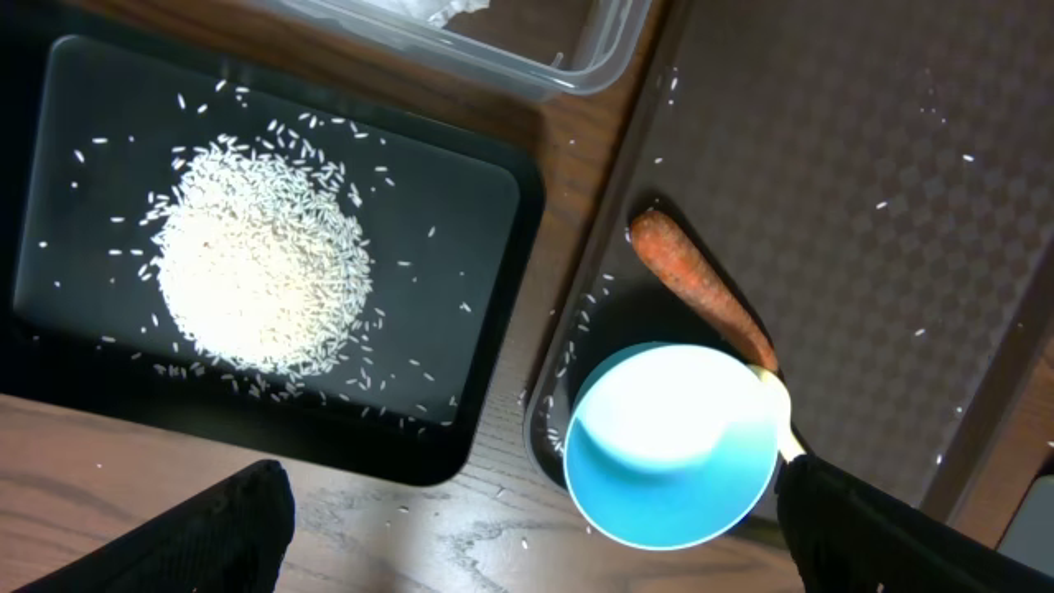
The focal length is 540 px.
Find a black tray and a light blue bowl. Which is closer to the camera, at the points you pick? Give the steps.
Black tray: at (96, 91), depth: about 27.2 cm
Light blue bowl: at (671, 434), depth: about 33.1 cm
Compare the depths: 27.2 < 33.1
Answer: black tray
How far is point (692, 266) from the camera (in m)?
0.30
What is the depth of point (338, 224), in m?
0.29
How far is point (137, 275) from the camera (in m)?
0.29
